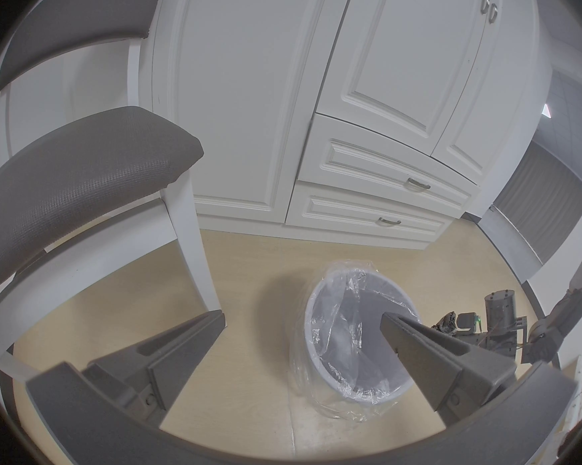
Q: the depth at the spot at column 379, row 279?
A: 33.2 centimetres
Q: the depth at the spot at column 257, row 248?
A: 60.9 centimetres
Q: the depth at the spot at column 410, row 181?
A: 46.3 centimetres
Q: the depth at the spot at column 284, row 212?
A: 56.5 centimetres
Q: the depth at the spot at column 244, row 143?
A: 39.9 centimetres
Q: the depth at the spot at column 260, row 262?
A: 57.0 centimetres
